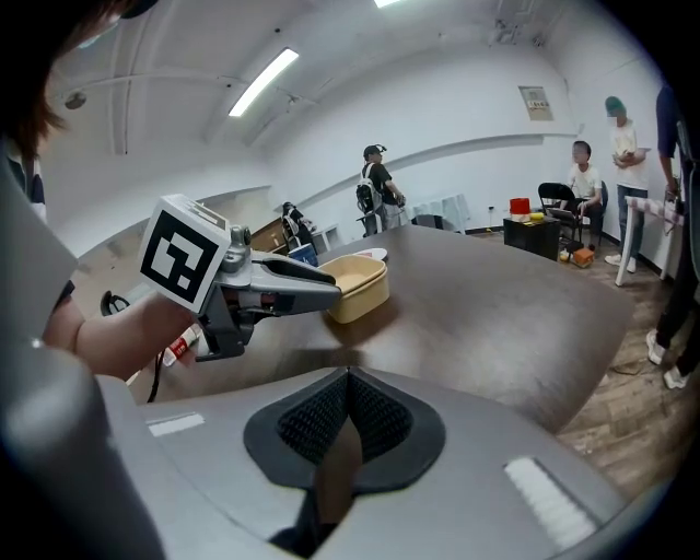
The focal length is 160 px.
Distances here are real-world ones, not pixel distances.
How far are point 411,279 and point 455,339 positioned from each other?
0.499 ft

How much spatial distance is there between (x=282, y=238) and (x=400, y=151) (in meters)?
3.453

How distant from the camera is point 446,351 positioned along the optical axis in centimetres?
14.2

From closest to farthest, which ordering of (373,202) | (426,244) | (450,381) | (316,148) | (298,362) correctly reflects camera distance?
1. (450,381)
2. (298,362)
3. (426,244)
4. (373,202)
5. (316,148)

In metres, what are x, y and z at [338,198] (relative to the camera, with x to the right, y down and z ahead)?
(-0.231, -1.626, 3.032)

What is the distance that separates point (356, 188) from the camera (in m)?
2.806

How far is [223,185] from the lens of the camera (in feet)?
7.464

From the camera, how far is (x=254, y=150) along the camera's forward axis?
2.709m

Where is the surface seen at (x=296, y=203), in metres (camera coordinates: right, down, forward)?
(-1.181, -1.717, 3.372)

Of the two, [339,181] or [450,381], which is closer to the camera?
[450,381]

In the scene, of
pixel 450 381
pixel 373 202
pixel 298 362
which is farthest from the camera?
pixel 373 202

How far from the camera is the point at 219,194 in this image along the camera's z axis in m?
2.240

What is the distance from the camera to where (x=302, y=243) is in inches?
118.72

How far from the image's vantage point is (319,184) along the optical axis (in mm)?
2955

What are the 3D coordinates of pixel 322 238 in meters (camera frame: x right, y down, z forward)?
(-0.566, -0.853, 3.232)

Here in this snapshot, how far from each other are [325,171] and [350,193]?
2.141ft

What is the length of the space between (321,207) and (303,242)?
35.07 inches

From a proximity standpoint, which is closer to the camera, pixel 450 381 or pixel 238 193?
pixel 450 381

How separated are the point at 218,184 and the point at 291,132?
1743mm

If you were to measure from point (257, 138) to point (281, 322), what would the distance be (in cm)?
408.1

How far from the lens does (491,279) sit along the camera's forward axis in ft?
0.669

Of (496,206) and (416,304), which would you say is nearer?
(416,304)

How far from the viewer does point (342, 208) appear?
3117 mm
